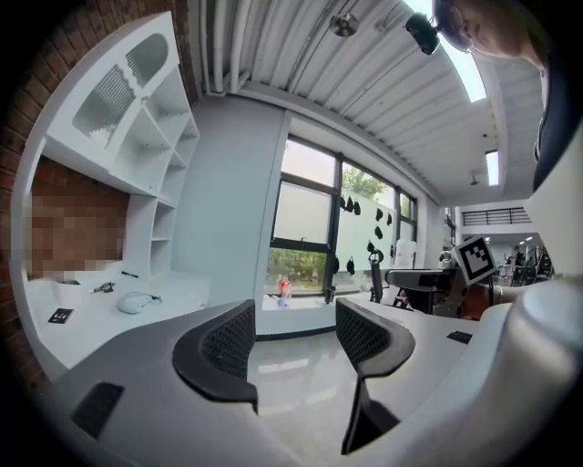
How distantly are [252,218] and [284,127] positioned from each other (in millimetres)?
1155

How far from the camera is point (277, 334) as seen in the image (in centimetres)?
132.8

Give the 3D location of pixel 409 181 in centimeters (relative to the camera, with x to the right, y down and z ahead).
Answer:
(244.2, -109.9, 238.2)

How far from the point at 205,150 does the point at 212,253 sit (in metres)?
0.993

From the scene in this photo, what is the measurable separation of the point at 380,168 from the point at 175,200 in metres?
2.987

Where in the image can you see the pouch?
(138, 303)

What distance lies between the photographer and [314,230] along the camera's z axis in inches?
72.43

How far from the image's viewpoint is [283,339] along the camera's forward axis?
134.9cm

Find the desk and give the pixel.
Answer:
(54,337)

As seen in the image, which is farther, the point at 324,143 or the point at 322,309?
the point at 324,143

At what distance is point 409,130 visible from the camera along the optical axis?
1483 mm

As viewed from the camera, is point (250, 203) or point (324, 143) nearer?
point (250, 203)

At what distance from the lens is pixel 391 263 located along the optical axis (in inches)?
99.08

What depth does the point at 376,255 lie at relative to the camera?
4.826 feet

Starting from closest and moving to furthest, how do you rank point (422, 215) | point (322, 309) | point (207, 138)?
point (207, 138) → point (322, 309) → point (422, 215)

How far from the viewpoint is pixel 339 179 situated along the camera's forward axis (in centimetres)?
197.5

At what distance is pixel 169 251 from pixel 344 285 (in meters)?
2.231

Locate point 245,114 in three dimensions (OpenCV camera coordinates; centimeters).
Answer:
(-57.4, -134.0, 123.9)

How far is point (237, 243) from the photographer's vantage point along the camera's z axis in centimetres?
119.1
